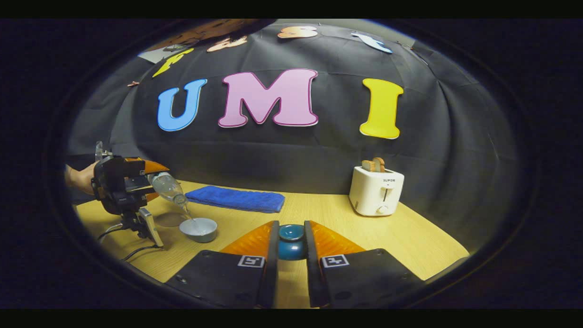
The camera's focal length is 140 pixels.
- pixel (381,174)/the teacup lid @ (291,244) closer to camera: the teacup lid @ (291,244)
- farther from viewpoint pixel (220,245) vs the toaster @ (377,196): the toaster @ (377,196)
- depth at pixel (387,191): 32 cm
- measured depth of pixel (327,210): 41 cm
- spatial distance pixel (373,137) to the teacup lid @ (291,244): 52 cm
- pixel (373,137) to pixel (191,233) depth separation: 27 cm
